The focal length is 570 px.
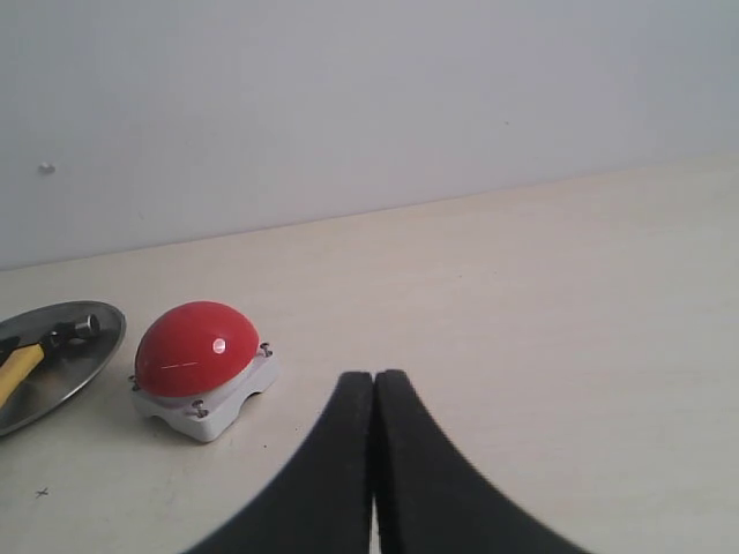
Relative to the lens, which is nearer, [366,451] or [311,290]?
[366,451]

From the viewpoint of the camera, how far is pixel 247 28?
62.1 centimetres

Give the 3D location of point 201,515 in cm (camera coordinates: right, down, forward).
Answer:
(-10.4, 16.2, 35.8)

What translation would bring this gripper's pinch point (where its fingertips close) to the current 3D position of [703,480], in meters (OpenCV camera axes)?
(0.181, 0.089, 0.192)

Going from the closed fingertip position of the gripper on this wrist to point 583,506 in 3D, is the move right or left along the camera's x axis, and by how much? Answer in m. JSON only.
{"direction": "right", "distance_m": 0.116}

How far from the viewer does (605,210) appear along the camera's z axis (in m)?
0.61

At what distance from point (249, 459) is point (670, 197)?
0.50 metres

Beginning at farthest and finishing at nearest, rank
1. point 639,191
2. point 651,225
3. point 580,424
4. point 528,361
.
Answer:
1. point 639,191
2. point 651,225
3. point 528,361
4. point 580,424

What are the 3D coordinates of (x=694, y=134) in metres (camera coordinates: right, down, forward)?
(0.378, -0.140, 0.665)

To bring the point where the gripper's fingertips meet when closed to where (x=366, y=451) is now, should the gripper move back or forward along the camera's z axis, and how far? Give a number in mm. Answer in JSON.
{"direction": "back", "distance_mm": 33}

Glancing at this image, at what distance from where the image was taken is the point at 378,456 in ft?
0.33

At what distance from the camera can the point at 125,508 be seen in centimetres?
37.5

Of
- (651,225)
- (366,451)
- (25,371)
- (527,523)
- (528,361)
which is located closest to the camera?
(527,523)

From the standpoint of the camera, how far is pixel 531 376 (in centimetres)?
40.8

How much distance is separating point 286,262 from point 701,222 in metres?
0.43

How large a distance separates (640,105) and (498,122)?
0.16 metres

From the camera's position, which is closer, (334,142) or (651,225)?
(651,225)

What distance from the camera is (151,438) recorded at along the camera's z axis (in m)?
0.43

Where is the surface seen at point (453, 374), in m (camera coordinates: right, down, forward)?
(0.064, 0.089, 0.425)

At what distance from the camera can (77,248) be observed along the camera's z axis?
0.79m

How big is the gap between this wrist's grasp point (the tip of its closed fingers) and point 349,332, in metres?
0.38

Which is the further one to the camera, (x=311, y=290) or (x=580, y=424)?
(x=311, y=290)

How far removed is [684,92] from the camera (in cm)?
64.0

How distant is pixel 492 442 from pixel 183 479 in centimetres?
20.8

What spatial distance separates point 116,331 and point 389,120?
373 mm

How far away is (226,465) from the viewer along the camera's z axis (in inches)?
15.36

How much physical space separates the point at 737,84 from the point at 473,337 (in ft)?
1.46
